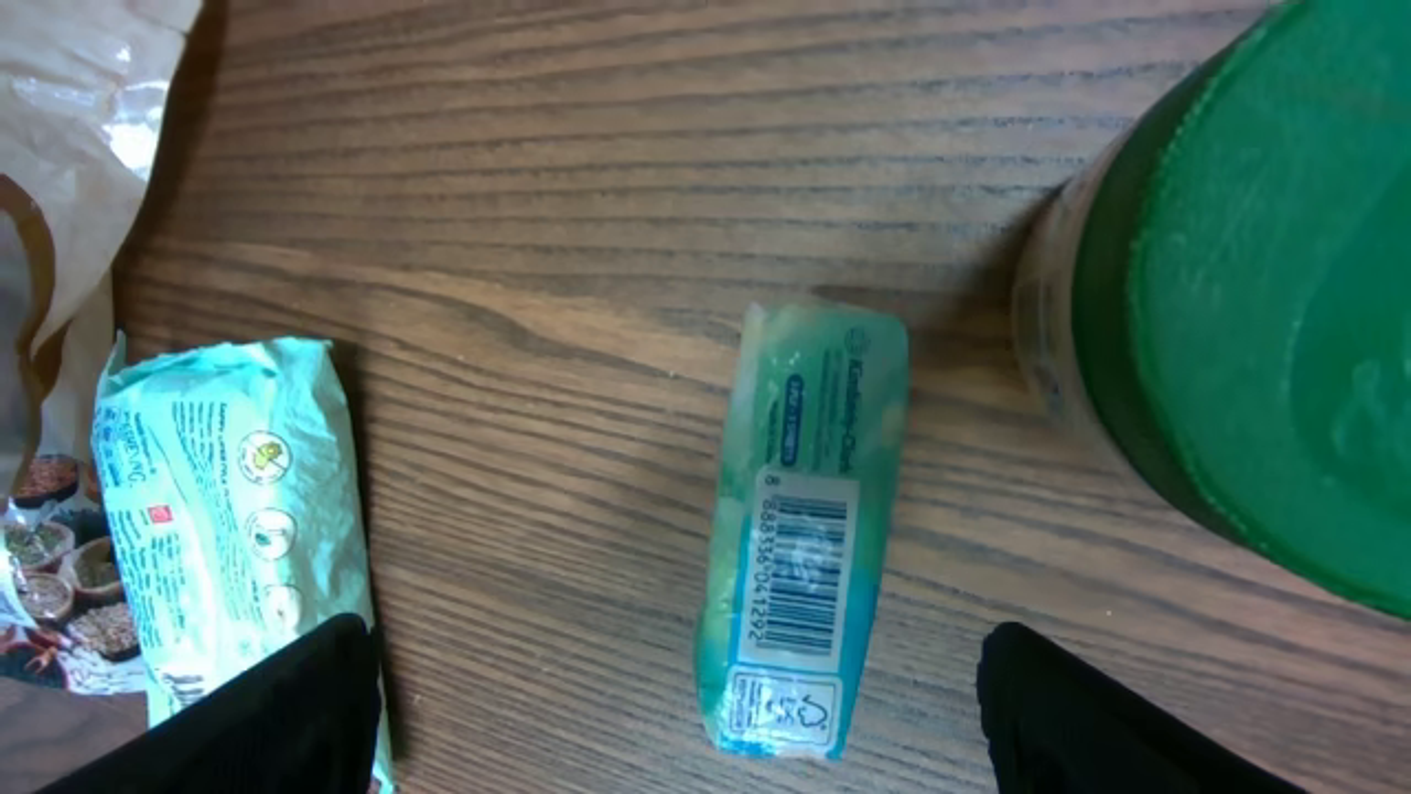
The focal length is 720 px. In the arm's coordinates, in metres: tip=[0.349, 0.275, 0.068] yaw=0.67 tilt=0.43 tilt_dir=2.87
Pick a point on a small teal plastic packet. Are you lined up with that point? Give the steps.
Small teal plastic packet: at (805, 532)
Spot straight below the gripper: (734, 597)
Gap right in the image ≈ 0.012 m
Gap up in the image ≈ 0.011 m
Image right, in the arm's axes = (cos(yaw), sin(yaw)) = (cos(0.67), sin(0.67)) = (0.784, 0.621)
Image up, in the arm's axes = (-sin(yaw), cos(yaw)) = (-0.621, 0.784)
Move = gap right × image right + gap up × image up = 0.012 × (0.784, 0.621) + 0.011 × (-0.621, 0.784) = (0.003, 0.016) m
Target = tip + move = (0.349, 0.275) + (0.003, 0.016) = (0.352, 0.291) m
Length of the move = √(0.003² + 0.016²) = 0.016 m
Lined up (within 0.02 m)? 0.016 < 0.02, so yes
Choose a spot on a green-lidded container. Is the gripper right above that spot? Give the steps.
Green-lidded container: at (1279, 287)
Spot straight below the gripper: (734, 597)
Gap right in the image ≈ 0.059 m
Gap up in the image ≈ 0.047 m
Image right, in the arm's axes = (cos(yaw), sin(yaw)) = (cos(0.67), sin(0.67)) = (0.784, 0.621)
Image up, in the arm's axes = (-sin(yaw), cos(yaw)) = (-0.621, 0.784)
Move = gap right × image right + gap up × image up = 0.059 × (0.784, 0.621) + 0.047 × (-0.621, 0.784) = (0.017, 0.073) m
Target = tip + move = (0.349, 0.275) + (0.017, 0.073) = (0.366, 0.348) m
Length of the move = √(0.017² + 0.073²) = 0.075 m
Lined up (within 0.02 m)? 0.075 ≥ 0.02, so no
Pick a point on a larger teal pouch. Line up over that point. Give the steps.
Larger teal pouch: at (221, 532)
Spot straight below the gripper: (734, 597)
Gap right in the image ≈ -0.139 m
Gap up in the image ≈ -0.008 m, after correcting for the viewing angle (in raw pixels, the point is above the landing spot)
Image right, in the arm's axes = (cos(yaw), sin(yaw)) = (cos(0.67), sin(0.67)) = (0.784, 0.621)
Image up, in the arm's axes = (-sin(yaw), cos(yaw)) = (-0.621, 0.784)
Move = gap right × image right + gap up × image up = -0.139 × (0.784, 0.621) + (-0.008) × (-0.621, 0.784) = (-0.104, -0.093) m
Target = tip + move = (0.349, 0.275) + (-0.104, -0.093) = (0.245, 0.182) m
Length of the move = √((-0.104)² + (-0.093)²) = 0.140 m
Already lined up (within 0.02 m)? 0.140 ≥ 0.02, so no
